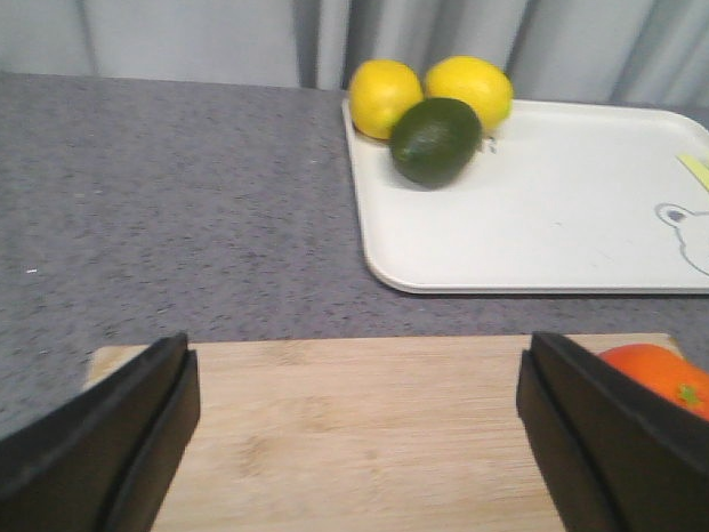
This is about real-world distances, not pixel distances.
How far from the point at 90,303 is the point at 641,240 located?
15.59 inches

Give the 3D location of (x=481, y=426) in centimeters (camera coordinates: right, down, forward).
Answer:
(6.4, 8.0, 28.6)

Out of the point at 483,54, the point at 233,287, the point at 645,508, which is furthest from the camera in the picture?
the point at 483,54

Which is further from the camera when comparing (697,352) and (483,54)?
(483,54)

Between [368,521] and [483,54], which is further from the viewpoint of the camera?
[483,54]

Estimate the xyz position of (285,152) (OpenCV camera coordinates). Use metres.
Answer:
(-0.059, -0.097, 0.475)

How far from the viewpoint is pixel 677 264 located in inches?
16.66

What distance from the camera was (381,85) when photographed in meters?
0.47

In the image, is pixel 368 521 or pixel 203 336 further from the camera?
pixel 203 336

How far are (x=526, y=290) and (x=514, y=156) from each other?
0.619 feet

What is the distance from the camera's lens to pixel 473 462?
0.27m

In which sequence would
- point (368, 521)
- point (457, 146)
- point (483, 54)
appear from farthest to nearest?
1. point (483, 54)
2. point (457, 146)
3. point (368, 521)

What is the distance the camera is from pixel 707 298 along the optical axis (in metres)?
0.40

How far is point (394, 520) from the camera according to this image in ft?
0.81

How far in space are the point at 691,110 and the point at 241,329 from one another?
24.27 inches

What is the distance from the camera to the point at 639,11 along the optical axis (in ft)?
1.84

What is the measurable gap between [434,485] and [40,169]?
35.3cm

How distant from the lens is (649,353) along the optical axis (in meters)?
0.27

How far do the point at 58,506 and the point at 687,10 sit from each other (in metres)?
0.69

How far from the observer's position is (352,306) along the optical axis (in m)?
0.35

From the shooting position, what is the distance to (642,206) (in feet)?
1.57

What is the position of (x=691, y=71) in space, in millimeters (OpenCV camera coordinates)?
(386, -223, 633)

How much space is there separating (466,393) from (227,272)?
167 millimetres
